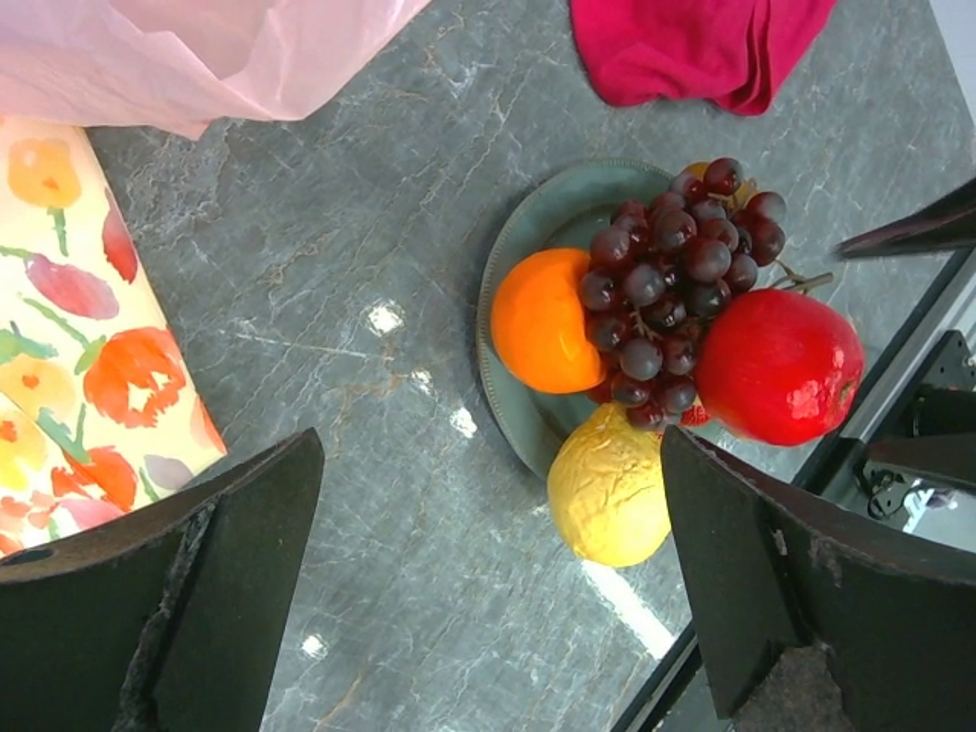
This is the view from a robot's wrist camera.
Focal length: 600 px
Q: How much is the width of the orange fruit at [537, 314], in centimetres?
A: roughly 4.8 cm
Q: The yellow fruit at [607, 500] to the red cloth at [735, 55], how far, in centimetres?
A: roughly 32.4 cm
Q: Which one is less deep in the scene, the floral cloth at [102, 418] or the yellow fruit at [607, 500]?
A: the floral cloth
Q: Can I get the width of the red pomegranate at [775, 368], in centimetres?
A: roughly 7.1 cm
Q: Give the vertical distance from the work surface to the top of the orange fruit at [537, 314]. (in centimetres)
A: roughly 8.4 cm
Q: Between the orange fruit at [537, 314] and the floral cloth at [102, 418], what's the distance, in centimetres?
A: roughly 19.9 cm
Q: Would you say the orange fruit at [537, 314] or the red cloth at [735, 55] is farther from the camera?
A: the red cloth
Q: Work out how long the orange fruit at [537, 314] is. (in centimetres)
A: roughly 7.1 cm
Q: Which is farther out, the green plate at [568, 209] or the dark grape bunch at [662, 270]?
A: the green plate
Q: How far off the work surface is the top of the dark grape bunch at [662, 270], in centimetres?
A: roughly 12.6 cm
